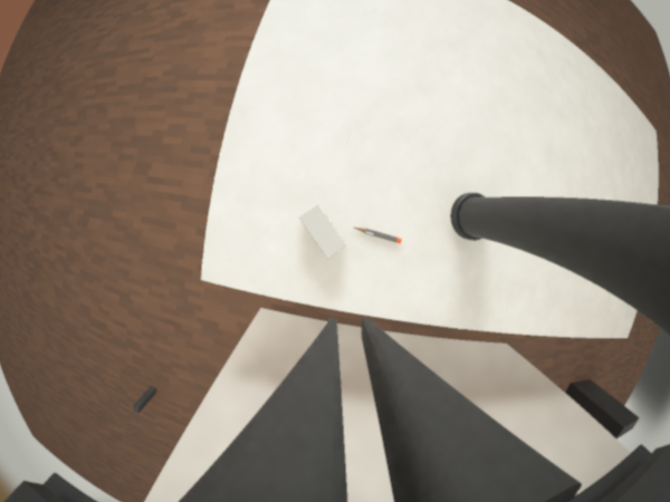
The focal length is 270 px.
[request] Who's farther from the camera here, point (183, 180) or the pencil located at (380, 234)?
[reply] Point (183, 180) sits farther back.
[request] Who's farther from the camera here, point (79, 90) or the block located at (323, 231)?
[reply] Point (79, 90) sits farther back.
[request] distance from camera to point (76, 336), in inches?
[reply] I'd say 50.5 in.
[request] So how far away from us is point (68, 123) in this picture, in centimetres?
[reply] Point (68, 123) sits about 104.0 cm away.
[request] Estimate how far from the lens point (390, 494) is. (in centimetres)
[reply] Approximately 39.8 cm.
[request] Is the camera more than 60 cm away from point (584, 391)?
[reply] yes
